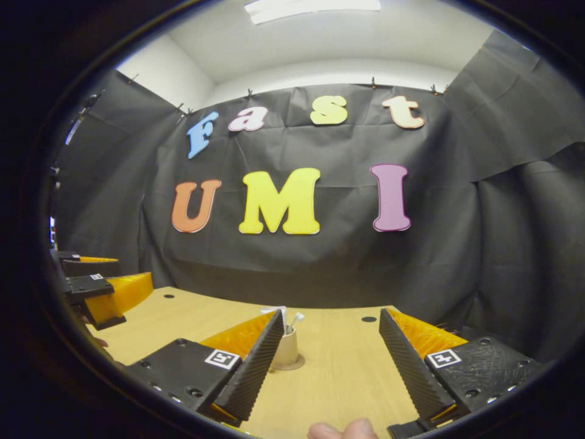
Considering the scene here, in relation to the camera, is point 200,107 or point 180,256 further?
point 200,107

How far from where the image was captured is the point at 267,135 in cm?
99.0

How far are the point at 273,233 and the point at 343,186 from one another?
363mm

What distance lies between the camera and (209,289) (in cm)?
83.8

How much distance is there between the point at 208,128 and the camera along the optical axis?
119.1cm

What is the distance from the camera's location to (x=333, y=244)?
0.72 meters

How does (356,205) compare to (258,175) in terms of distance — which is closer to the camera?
(356,205)

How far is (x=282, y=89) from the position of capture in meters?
1.07

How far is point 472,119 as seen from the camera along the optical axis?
50.0 centimetres

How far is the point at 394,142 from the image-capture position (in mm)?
761

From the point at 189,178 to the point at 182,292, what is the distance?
740 millimetres

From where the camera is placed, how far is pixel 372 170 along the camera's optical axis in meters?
0.73

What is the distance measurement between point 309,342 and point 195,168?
1.18 m

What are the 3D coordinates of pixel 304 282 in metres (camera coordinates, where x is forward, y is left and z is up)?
(0.740, -0.042, -0.282)

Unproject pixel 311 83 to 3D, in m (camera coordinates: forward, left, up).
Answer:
(1.065, -0.065, 1.085)

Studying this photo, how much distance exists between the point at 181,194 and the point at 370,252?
1.09 m

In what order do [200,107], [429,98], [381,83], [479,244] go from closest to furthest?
1. [479,244]
2. [429,98]
3. [381,83]
4. [200,107]

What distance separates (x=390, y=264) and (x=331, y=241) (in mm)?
251

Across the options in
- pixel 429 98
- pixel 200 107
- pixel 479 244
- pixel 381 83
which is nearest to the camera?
pixel 479 244

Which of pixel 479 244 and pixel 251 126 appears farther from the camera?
pixel 251 126

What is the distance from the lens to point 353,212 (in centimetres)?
72.4

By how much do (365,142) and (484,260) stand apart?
0.81 meters

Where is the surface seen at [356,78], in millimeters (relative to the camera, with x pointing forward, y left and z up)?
(975, -368, 1127)
